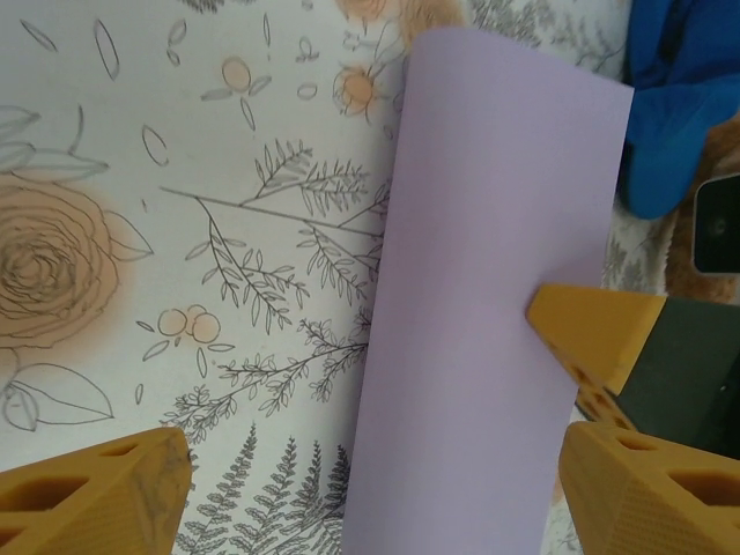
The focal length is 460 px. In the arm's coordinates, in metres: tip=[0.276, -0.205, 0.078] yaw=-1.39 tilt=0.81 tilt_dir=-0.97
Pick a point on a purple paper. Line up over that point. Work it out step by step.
Purple paper: at (512, 133)
Spot straight below the gripper: (221, 367)
Offset right in the image ~ 0.087 m
Offset up in the image ~ 0.074 m
Image right, in the arm's axes = (cos(yaw), sin(yaw)) = (cos(-1.39), sin(-1.39)) = (0.180, -0.984)
Image up, in the arm's axes = (-sin(yaw), cos(yaw)) = (0.984, 0.180)
Move = offset right * image right + offset up * image up = 0.087 * (0.180, -0.984) + 0.074 * (0.984, 0.180) = (0.088, -0.072) m
Target = tip + move = (0.276, -0.205) + (0.088, -0.072) = (0.364, -0.277) m
Length of the move = sqrt(0.088**2 + (-0.072)**2) = 0.114 m
Already lined up (within 0.02 m)? 0.114 >= 0.02, so no
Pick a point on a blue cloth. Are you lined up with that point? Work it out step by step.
Blue cloth: at (682, 66)
Spot straight below the gripper: (221, 367)
Offset right in the image ~ 0.318 m
Offset up in the image ~ 0.141 m
Image right, in the arm's axes = (cos(yaw), sin(yaw)) = (cos(-1.39), sin(-1.39)) = (0.180, -0.984)
Image up, in the arm's axes = (-sin(yaw), cos(yaw)) = (0.984, 0.180)
Move = offset right * image right + offset up * image up = 0.318 * (0.180, -0.984) + 0.141 * (0.984, 0.180) = (0.196, -0.288) m
Target = tip + move = (0.276, -0.205) + (0.196, -0.288) = (0.472, -0.493) m
Length of the move = sqrt(0.196**2 + (-0.288)**2) = 0.348 m
Lined up (within 0.02 m)? 0.348 >= 0.02, so no
